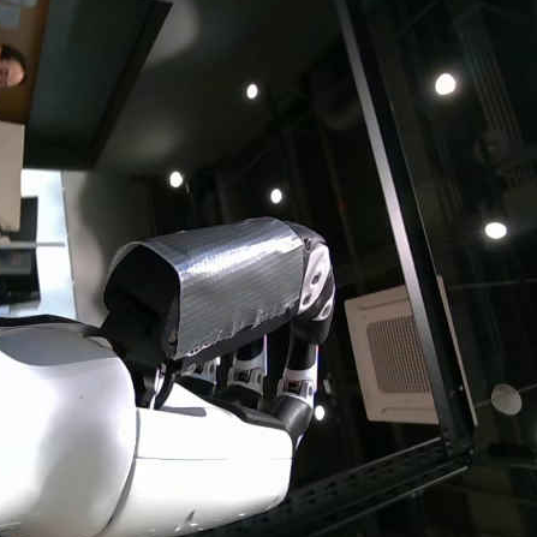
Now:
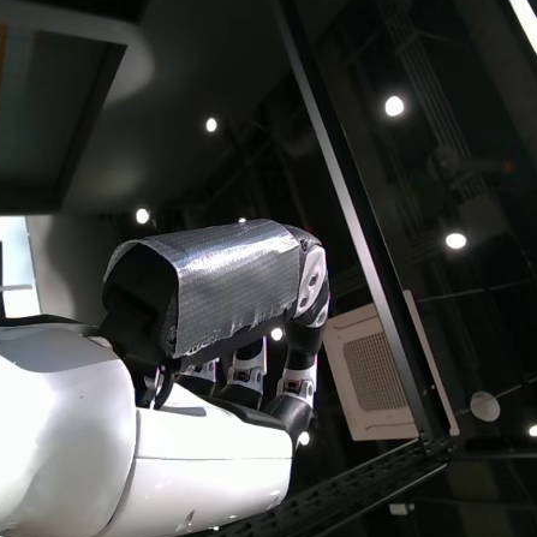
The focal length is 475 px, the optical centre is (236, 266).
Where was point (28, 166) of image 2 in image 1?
[66, 122]
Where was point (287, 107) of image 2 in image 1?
[332, 77]
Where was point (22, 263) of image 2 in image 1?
[55, 219]
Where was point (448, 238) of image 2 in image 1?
[488, 227]
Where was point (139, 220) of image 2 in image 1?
[173, 183]
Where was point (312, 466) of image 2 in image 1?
[325, 440]
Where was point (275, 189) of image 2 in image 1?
[312, 161]
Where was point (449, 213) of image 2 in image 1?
[492, 199]
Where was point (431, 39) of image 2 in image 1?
[493, 12]
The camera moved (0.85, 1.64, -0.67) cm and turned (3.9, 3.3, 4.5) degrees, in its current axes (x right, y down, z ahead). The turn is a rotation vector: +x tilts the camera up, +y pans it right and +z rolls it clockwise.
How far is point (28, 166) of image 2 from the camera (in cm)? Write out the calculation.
Match in image 1: (66, 122)
Lens distortion: small
Corrected for the turn = (66, 122) rotated by (-3.9, -3.3, -4.5) degrees = (28, 169)
Parallax in y = 169 - 166 = 3 px, too small to triangulate
Depth ~ 463.0 cm
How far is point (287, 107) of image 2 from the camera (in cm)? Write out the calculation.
Match in image 1: (332, 77)
Lens distortion: small
Corrected for the turn = (332, 77) rotated by (-3.9, -3.3, -4.5) degrees = (289, 109)
Parallax in x = 289 - 287 = 2 px, too small to triangulate
Depth ~ 410.1 cm
